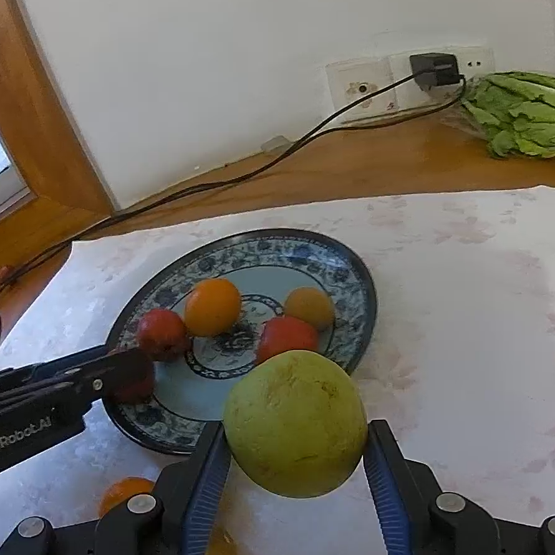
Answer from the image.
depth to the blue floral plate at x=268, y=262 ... 27.1 cm.
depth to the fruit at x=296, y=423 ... 9.9 cm.
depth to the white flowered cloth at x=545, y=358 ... 16.8 cm.
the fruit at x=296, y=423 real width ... 4.0 cm.
